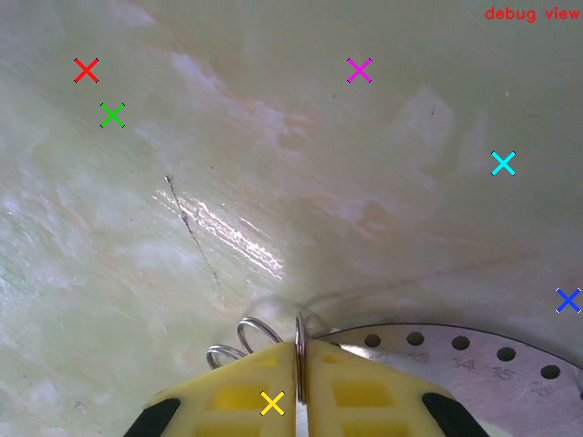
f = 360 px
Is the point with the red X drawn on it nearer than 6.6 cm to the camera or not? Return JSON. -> {"value": false}
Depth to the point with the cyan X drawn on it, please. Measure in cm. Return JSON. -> {"value_cm": 8.1}
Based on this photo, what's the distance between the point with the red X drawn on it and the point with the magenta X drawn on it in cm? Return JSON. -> {"value_cm": 7.6}
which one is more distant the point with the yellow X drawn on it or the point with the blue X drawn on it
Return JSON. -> {"value": "point with the blue X drawn on it"}
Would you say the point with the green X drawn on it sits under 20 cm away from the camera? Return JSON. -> {"value": true}
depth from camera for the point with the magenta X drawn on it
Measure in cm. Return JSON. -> {"value_cm": 8.2}
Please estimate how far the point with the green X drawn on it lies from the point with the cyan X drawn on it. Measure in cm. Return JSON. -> {"value_cm": 10.3}
